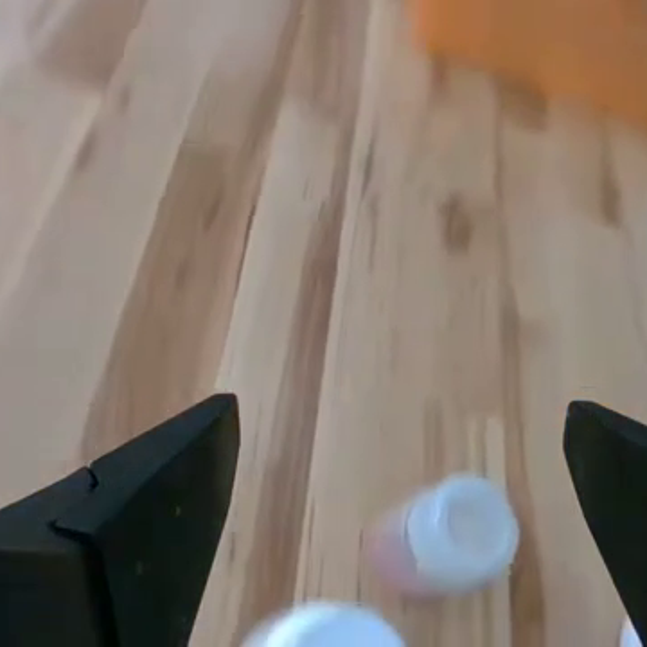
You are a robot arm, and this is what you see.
Side to side, the width of the bottle at (444, 541) is about 3.3cm.
The bottle at (444, 541) sits 17.9cm from the camera.
